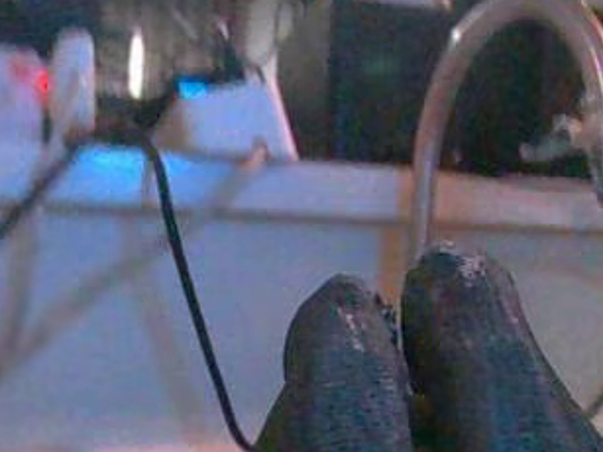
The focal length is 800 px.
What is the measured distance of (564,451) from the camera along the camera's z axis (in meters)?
0.06

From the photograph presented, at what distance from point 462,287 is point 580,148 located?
1.005 ft

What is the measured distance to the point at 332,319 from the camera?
83 mm

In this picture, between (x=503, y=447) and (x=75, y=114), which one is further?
(x=75, y=114)

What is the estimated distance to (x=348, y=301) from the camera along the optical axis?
3.43 inches

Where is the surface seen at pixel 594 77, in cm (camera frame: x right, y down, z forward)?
(13.9, -7.0, 37.2)

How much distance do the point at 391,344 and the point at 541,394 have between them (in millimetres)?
18

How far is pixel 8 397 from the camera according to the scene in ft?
1.59

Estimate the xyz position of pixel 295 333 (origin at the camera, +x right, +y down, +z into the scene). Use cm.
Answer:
(-0.1, 1.2, 8.7)

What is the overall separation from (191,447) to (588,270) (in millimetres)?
342

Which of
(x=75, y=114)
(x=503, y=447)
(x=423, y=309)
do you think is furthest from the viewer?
(x=75, y=114)

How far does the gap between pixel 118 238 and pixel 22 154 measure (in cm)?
7.6

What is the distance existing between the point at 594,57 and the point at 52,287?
33.2 cm

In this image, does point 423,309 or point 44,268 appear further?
point 44,268

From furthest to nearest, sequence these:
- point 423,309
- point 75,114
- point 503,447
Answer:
point 75,114
point 423,309
point 503,447

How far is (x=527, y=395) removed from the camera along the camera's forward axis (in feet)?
0.23

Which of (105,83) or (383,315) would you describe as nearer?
(383,315)

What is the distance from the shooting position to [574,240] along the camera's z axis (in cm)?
62.0

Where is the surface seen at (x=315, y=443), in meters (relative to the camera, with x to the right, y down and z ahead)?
(0.001, 0.018, 0.065)

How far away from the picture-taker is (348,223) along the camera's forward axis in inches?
21.69

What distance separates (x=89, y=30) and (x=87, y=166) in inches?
3.96

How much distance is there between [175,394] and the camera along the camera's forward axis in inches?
20.29

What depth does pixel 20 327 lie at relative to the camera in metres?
0.48
